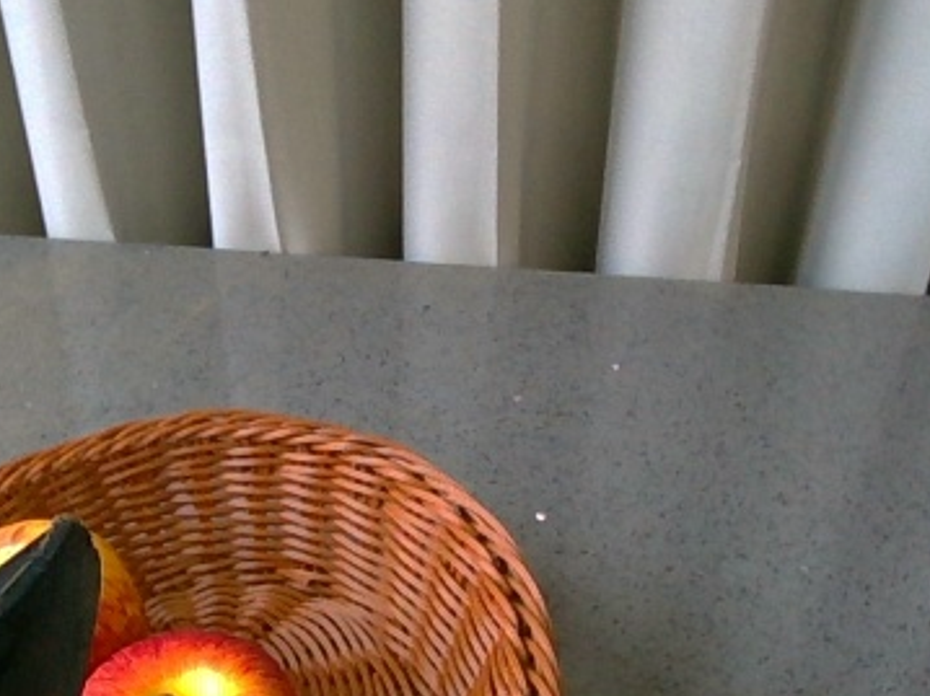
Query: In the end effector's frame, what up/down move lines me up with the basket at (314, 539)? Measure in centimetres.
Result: down 20.3
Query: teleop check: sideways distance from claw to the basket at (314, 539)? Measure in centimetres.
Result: left 4.7
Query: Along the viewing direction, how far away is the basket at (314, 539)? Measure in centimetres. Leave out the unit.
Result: 40.8
